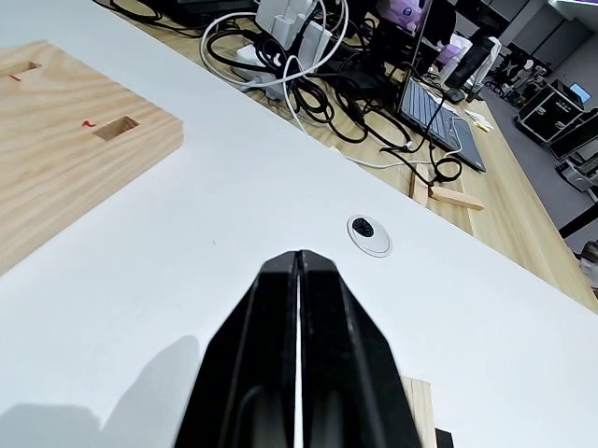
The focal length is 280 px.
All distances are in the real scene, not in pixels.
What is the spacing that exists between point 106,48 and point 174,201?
22.1cm

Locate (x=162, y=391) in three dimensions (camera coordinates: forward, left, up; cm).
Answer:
(15.1, 7.3, -8.0)

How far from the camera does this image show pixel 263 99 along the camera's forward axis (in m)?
0.41

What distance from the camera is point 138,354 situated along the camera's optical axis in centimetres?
15.6

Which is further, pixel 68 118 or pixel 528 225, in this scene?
pixel 528 225

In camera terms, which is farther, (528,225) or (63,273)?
(528,225)

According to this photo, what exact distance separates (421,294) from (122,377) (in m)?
0.26

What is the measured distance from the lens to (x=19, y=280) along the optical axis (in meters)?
0.15

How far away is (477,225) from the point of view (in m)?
0.47

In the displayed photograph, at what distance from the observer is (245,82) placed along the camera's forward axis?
40.8 centimetres

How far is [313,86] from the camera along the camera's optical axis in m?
0.41

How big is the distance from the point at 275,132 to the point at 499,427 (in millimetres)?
369

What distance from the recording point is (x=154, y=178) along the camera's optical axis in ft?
0.76

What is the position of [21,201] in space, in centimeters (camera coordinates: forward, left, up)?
(15.2, 15.0, 2.1)

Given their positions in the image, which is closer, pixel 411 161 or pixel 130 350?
pixel 130 350

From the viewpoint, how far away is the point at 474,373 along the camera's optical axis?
0.26 meters

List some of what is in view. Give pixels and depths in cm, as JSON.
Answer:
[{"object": "board", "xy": [66, 139], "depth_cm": 18.7}]

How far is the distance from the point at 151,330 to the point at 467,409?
9.70 inches
